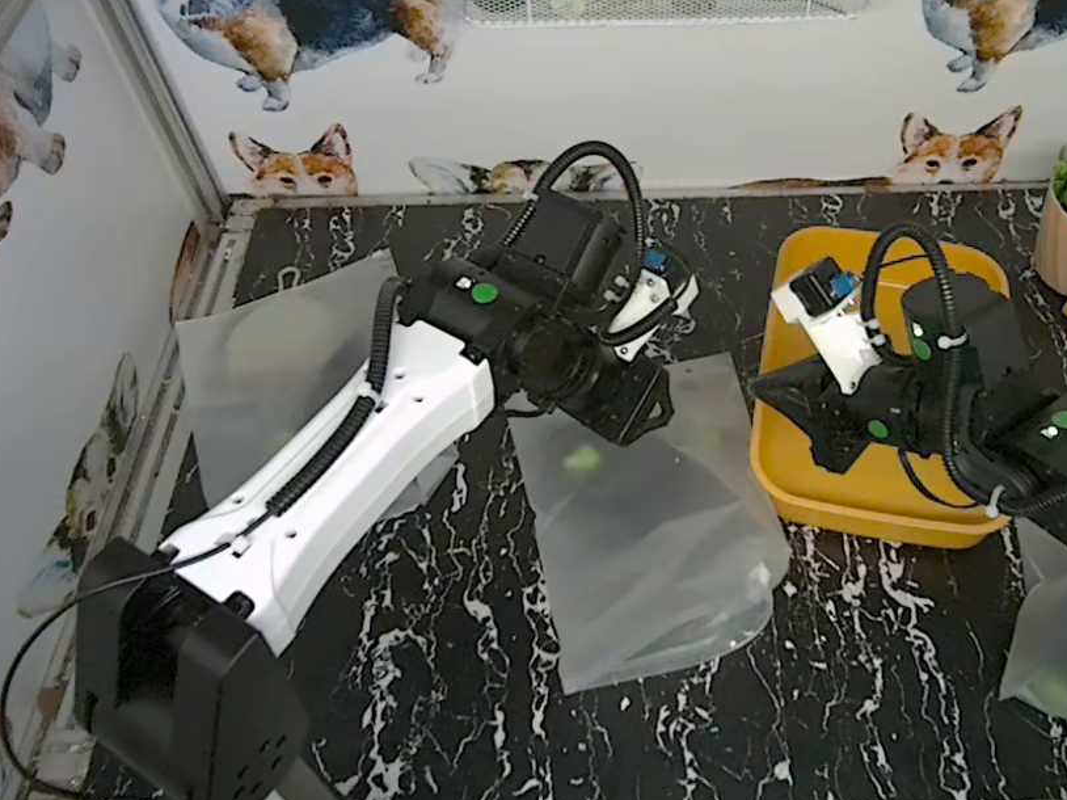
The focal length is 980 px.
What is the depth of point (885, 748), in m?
0.826
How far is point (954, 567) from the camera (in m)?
0.929
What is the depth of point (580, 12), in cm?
92.6
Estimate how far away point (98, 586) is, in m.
0.437
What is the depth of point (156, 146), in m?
1.153
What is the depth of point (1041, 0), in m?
1.087
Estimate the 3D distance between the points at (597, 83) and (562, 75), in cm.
4.1
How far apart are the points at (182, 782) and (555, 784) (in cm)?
42.8
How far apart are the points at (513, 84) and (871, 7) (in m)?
0.434
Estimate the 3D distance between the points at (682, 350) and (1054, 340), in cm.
41.7
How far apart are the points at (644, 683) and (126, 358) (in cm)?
65.8
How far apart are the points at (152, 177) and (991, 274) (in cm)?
97.9
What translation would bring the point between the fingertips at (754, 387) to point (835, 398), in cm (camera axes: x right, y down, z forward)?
4.8, -0.3, -9.5
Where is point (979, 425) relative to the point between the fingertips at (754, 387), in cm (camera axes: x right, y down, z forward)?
12.1, 0.4, -18.3
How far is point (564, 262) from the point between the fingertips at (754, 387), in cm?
24.4
